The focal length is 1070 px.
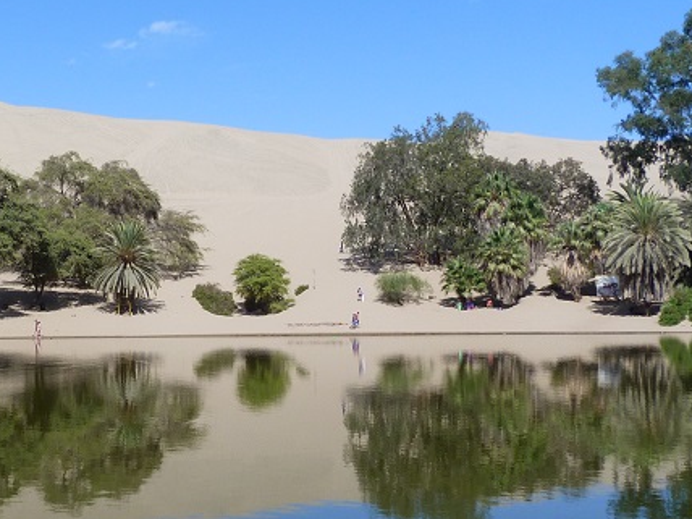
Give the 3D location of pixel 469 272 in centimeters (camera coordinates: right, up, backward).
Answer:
(740, -81, -6624)

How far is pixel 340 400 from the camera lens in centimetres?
2952

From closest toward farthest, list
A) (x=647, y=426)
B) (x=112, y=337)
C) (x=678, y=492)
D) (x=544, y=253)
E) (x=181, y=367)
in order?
(x=678, y=492)
(x=647, y=426)
(x=181, y=367)
(x=112, y=337)
(x=544, y=253)

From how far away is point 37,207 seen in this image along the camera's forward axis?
6355cm

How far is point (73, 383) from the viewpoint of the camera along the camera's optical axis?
33.7 metres

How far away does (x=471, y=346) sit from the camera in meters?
52.9

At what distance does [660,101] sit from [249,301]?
30847 mm

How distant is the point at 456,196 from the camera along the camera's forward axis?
71.8 metres

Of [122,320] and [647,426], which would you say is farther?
[122,320]

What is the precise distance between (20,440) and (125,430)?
2520 mm

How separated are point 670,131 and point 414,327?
82.0 feet

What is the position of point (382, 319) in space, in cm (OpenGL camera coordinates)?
(213, -366, -6570)

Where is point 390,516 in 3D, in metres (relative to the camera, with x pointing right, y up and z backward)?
(0.61, -3.64, -15.21)

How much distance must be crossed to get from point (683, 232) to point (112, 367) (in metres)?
37.3

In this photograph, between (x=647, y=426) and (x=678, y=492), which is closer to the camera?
(x=678, y=492)

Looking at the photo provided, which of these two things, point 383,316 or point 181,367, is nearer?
point 181,367

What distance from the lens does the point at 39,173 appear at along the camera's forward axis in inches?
2944

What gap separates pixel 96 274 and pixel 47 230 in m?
4.53

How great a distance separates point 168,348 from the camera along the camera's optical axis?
52.8 metres

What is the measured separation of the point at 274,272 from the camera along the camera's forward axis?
220 ft

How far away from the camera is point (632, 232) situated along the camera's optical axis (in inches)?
2514

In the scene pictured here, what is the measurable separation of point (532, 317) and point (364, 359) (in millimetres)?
22161

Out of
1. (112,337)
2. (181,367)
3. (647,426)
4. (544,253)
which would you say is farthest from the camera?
(544,253)
